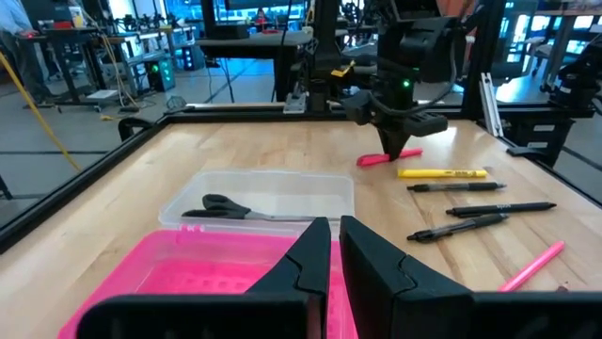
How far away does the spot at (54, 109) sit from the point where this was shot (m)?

3.870m

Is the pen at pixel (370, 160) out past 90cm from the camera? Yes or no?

No

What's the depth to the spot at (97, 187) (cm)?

47.1cm

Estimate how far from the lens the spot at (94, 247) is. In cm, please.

34.8cm

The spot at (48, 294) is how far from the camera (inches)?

11.4in

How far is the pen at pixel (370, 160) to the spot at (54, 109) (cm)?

478.5cm

